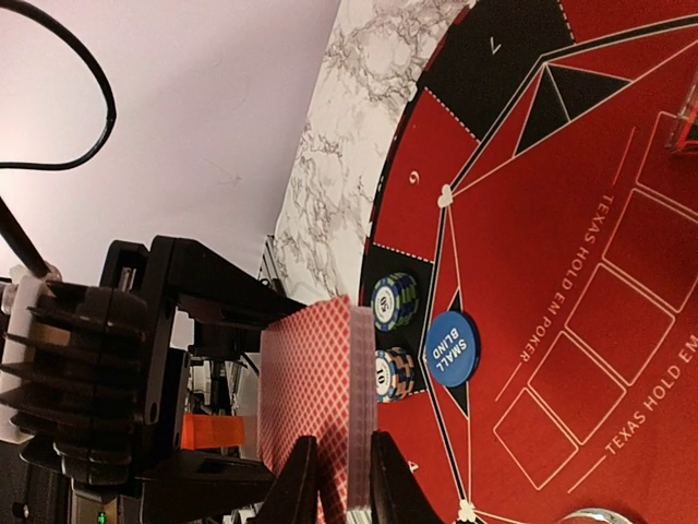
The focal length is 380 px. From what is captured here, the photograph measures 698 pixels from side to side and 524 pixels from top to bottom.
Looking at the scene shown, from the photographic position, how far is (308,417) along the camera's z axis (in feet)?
0.366

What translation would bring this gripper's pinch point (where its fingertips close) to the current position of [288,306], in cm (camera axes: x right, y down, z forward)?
(-2.2, -3.3, 5.6)

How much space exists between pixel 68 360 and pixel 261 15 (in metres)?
0.592

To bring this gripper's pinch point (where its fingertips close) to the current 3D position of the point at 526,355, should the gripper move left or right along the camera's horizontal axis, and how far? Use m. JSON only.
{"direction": "right", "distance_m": 0.096}

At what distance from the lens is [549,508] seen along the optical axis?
0.463ft

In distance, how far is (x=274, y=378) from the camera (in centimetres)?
14.8

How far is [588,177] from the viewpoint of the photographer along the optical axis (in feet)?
0.492

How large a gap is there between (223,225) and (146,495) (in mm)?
620

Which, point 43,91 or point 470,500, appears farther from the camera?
point 43,91

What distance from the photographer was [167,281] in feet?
0.417

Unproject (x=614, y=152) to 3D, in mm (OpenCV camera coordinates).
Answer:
(126, -49, 136)

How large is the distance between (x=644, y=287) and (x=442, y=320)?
0.133 m

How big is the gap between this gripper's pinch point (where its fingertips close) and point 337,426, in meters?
0.007

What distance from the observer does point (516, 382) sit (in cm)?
17.9

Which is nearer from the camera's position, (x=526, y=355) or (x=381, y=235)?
(x=526, y=355)

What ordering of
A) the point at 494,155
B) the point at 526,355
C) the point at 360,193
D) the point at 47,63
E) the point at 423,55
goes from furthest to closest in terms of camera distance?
the point at 47,63 > the point at 360,193 > the point at 423,55 > the point at 494,155 > the point at 526,355

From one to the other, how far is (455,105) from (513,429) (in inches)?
8.39

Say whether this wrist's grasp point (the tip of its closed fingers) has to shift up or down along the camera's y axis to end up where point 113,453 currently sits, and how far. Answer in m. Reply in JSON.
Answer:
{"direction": "up", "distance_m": 0.022}

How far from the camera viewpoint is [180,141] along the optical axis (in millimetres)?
570

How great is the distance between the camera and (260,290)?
0.145 m

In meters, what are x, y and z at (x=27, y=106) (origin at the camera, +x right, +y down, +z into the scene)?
(-0.517, -0.252, 0.437)

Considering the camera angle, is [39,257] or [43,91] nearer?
[39,257]

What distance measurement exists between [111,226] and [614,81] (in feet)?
2.413

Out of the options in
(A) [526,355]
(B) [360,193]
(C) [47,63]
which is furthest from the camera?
(C) [47,63]

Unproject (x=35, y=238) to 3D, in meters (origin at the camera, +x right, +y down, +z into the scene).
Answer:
(-0.596, -0.040, 0.570)

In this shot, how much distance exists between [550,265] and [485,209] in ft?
0.193

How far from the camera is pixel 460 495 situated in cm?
19.9
